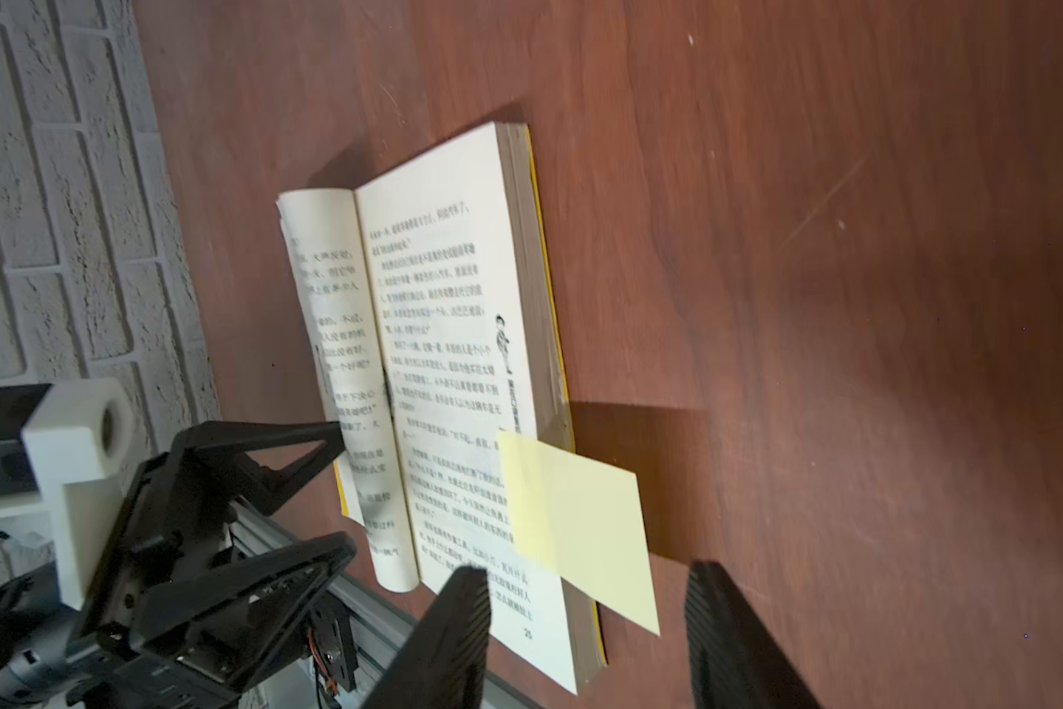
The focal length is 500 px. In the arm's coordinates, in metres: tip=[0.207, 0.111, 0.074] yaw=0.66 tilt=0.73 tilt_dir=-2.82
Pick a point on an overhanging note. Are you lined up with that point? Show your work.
Overhanging note: pixel (572, 499)
Going straight down, the gripper lands at: (750, 446)
Gap right in the image: about -0.064 m
Gap up in the image: about -0.038 m
Image right, in the arm's axes = (cos(yaw), sin(yaw)) = (cos(0.66), sin(0.66)) = (0.790, 0.613)
Image up, in the arm's axes = (-sin(yaw), cos(yaw)) = (-0.613, 0.790)
Move = gap right * image right + gap up * image up = -0.064 * (0.790, 0.613) + (-0.038) * (-0.613, 0.790) = (-0.027, -0.069) m
Goal = tip + move = (0.207, 0.111) + (-0.027, -0.069) = (0.180, 0.042) m
Length of the move = sqrt((-0.027)^2 + (-0.069)^2) = 0.074 m
Lined up (within 0.02 m)? 0.074 >= 0.02, so no
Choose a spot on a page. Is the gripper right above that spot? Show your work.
Page: pixel (316, 213)
Going straight down, the gripper lands at: (750, 446)
Gap right in the image: about -0.224 m
Gap up in the image: about 0.056 m
Image right, in the arm's axes = (cos(yaw), sin(yaw)) = (cos(0.66), sin(0.66)) = (0.790, 0.613)
Image up, in the arm's axes = (-sin(yaw), cos(yaw)) = (-0.613, 0.790)
Move = gap right * image right + gap up * image up = -0.224 * (0.790, 0.613) + 0.056 * (-0.613, 0.790) = (-0.211, -0.093) m
Goal = tip + move = (0.207, 0.111) + (-0.211, -0.093) = (-0.004, 0.018) m
Length of the move = sqrt((-0.211)^2 + (-0.093)^2) = 0.231 m
Lined up (within 0.02 m)? 0.231 >= 0.02, so no
